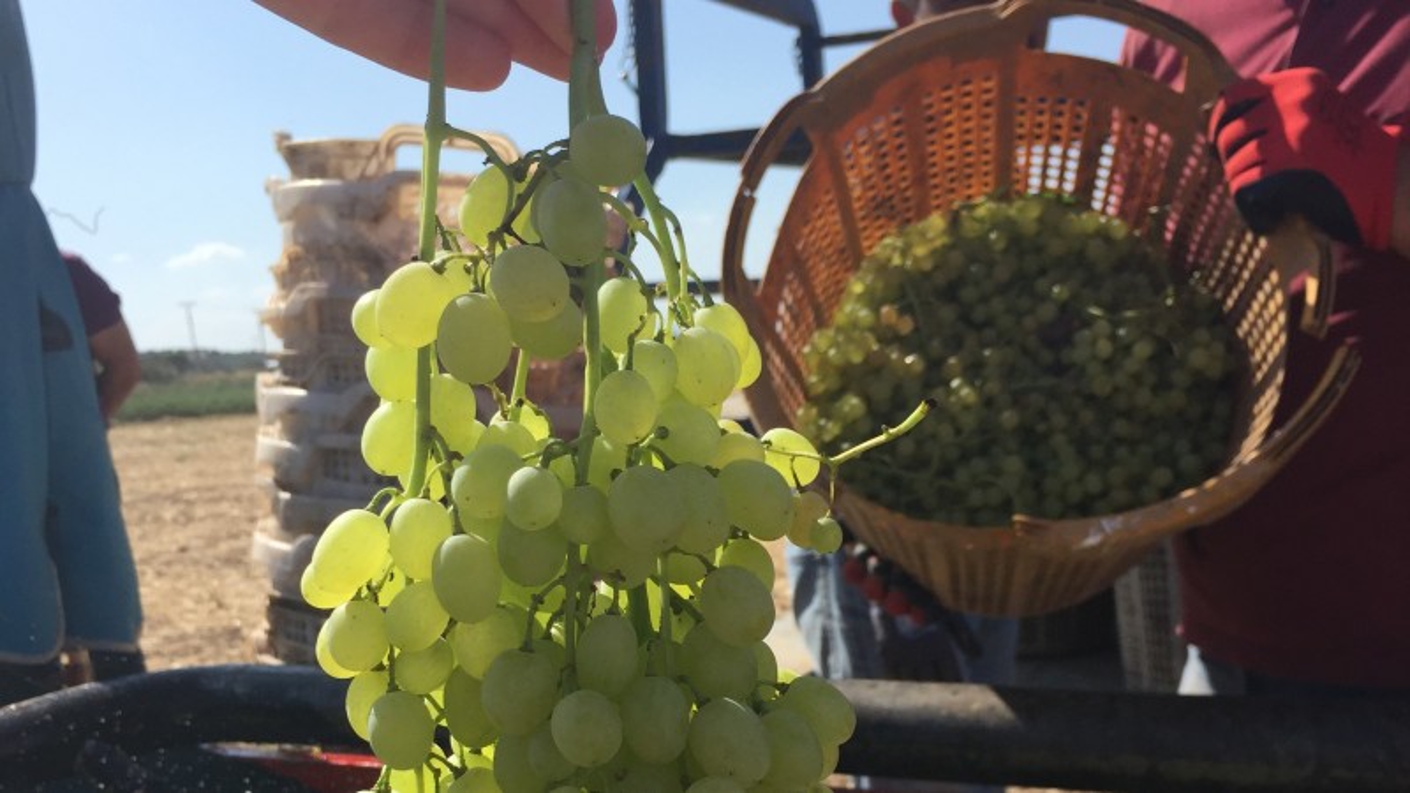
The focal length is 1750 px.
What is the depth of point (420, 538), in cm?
44.4
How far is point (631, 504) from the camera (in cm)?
43.4
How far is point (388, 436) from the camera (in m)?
0.462
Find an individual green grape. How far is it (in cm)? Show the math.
Pixel: (466, 577)
Opposite edges: (459, 534), (474, 621)
Size in the image = √((474 - 459)² + (621 - 534)²) = 88 px
Real size ≈ 2.2 cm
Distance from the camera = focal length × real size / size in the image = 1750 × 2.2 / 88 = 43.8 cm
